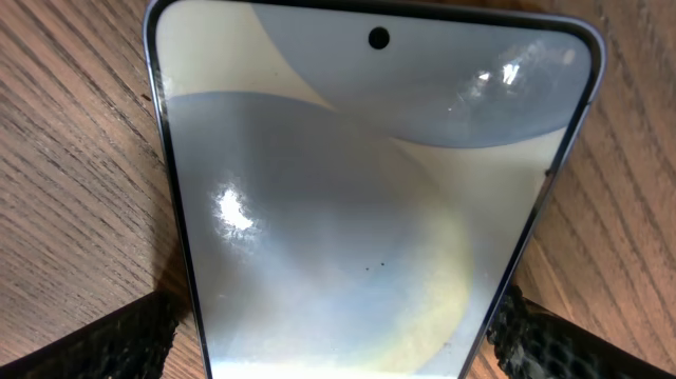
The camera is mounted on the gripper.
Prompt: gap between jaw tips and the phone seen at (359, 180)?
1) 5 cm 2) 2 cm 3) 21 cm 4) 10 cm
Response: 1) 5 cm

